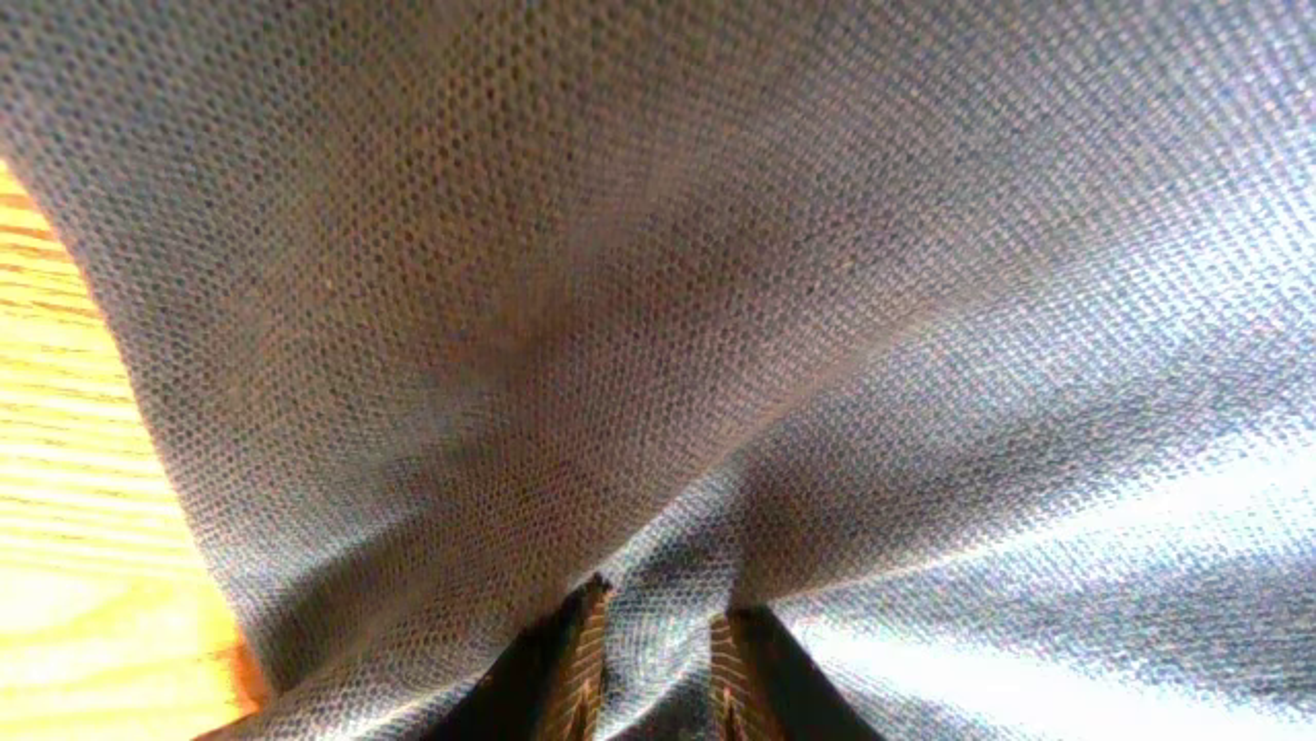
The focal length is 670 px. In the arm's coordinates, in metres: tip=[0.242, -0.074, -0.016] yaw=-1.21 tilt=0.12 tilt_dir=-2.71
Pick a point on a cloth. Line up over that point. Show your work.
Cloth: at (778, 305)
Where the gripper would land: (654, 608)
Offset right in the picture: about 0.014 m
Offset up in the picture: about 0.047 m
Picture right, in the arm's axes = (cos(yaw), sin(yaw)) = (cos(-1.21), sin(-1.21)) = (0.353, -0.936)
Picture up, in the arm's axes = (-sin(yaw), cos(yaw)) = (0.936, 0.353)
Move = offset right * picture right + offset up * picture up = 0.014 * (0.353, -0.936) + 0.047 * (0.936, 0.353) = (0.049, 0.003) m
New position = tip + move = (0.242, -0.074) + (0.049, 0.003) = (0.291, -0.071) m
Distance to move = sqrt(0.049^2 + 0.003^2) = 0.049 m
Already lined up (within 0.02 m)? 0.049 >= 0.02, so no
